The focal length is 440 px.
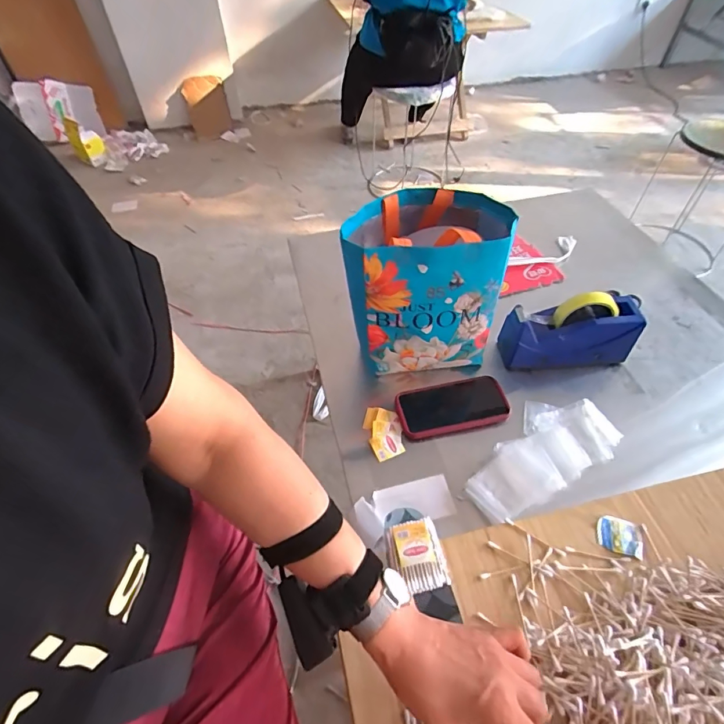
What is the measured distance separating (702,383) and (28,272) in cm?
90.6

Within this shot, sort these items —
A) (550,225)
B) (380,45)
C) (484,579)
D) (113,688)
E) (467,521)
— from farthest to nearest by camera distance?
1. (380,45)
2. (550,225)
3. (467,521)
4. (484,579)
5. (113,688)

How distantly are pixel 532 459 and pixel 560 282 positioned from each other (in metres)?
0.453

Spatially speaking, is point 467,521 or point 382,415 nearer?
point 467,521

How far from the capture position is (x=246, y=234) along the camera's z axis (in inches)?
73.24

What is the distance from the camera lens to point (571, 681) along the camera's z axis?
1.326 feet

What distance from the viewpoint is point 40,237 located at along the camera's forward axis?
182 millimetres

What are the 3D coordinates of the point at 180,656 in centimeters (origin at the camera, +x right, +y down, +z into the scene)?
(-13.9, 22.6, 33.3)

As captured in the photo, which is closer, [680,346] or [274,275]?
[680,346]

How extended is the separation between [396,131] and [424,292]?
1992 mm

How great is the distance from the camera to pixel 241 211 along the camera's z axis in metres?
2.008

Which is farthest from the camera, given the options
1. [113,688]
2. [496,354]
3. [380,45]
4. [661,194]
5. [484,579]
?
[661,194]

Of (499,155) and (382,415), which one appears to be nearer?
(382,415)

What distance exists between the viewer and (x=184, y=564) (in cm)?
37.5

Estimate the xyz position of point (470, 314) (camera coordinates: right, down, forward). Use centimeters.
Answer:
(16.2, -7.1, 65.0)

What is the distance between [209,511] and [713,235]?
2.224 meters

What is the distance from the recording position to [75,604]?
211 millimetres

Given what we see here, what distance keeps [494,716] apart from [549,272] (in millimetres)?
804

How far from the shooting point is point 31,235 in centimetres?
17.9

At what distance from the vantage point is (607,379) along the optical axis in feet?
2.404

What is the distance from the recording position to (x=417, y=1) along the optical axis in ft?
4.812

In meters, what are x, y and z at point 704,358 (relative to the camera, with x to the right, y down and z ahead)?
(0.600, -0.007, 0.763)

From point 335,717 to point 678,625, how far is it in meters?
0.686
